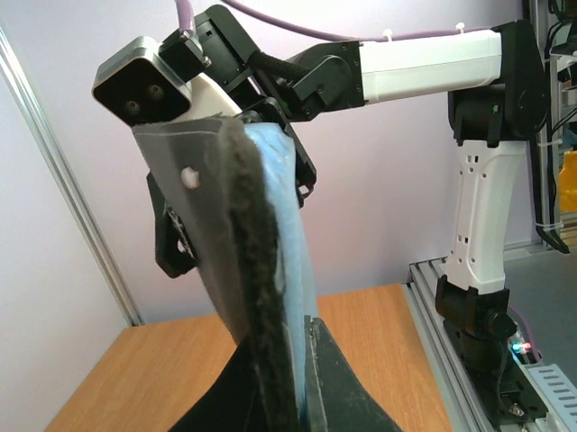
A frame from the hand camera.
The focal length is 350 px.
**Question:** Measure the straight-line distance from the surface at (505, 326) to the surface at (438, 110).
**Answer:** Somewhere around 43.1 cm.

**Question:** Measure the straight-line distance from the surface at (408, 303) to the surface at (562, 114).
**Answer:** Somewhere around 45.1 cm.

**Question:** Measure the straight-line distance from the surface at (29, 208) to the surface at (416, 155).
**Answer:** Somewhere around 80.6 cm.

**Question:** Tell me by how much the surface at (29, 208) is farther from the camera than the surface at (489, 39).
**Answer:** Something like 36.1 cm.

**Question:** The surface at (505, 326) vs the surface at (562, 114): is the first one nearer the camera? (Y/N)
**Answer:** Y.

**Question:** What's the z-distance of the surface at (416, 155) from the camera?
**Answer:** It's 73.4 cm away.

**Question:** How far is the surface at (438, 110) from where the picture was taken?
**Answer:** Roughly 70.1 cm from the viewpoint.

